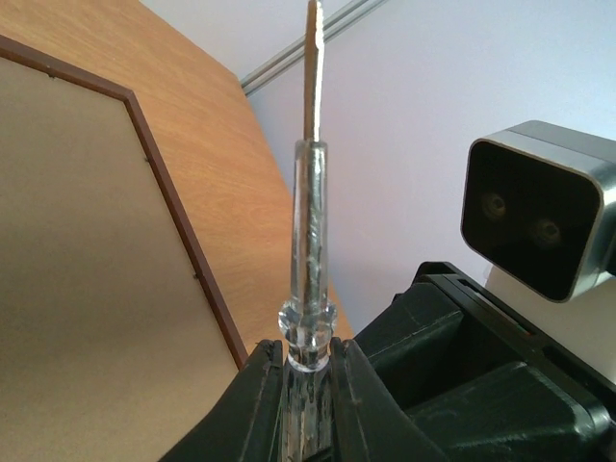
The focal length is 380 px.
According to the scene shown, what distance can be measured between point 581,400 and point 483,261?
0.621 metres

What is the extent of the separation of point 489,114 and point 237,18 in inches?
19.39

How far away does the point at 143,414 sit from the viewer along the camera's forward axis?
0.838 feet

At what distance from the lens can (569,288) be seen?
0.105 m

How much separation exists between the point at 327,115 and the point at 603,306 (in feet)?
2.403

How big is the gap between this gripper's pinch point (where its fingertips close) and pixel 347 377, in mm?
24

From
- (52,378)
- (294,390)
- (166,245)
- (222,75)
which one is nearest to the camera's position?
(294,390)

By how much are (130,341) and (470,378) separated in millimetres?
237

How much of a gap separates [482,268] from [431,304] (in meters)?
0.603

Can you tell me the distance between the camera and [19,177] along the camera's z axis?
0.849ft

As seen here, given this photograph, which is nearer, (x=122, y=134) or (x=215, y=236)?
(x=122, y=134)

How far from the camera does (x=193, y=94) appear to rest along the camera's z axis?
0.583 meters

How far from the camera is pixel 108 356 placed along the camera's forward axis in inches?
9.94

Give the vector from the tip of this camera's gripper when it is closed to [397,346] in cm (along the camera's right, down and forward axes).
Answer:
(2.9, 0.4, 2.5)

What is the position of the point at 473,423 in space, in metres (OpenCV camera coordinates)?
(0.042, 0.049, 0.094)

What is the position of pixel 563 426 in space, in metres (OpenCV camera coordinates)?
(0.064, 0.049, 0.093)

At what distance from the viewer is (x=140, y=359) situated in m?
0.273

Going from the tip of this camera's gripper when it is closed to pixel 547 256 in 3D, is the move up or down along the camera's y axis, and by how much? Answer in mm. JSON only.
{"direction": "up", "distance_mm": 26}

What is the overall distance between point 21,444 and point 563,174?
26.2 cm

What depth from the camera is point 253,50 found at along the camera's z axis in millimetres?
782

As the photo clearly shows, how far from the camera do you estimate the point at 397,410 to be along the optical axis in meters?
0.061

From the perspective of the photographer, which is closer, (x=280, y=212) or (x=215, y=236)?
(x=215, y=236)

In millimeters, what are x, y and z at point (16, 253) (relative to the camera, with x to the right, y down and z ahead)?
(-180, 16, 233)

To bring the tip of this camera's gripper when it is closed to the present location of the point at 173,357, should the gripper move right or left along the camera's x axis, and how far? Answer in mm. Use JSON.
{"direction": "left", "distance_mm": 106}

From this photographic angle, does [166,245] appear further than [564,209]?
Yes

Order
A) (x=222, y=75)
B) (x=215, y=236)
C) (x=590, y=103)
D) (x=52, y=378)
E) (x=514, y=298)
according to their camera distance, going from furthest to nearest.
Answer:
(x=222, y=75) > (x=590, y=103) > (x=215, y=236) > (x=52, y=378) > (x=514, y=298)

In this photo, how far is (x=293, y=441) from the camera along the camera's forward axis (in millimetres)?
80
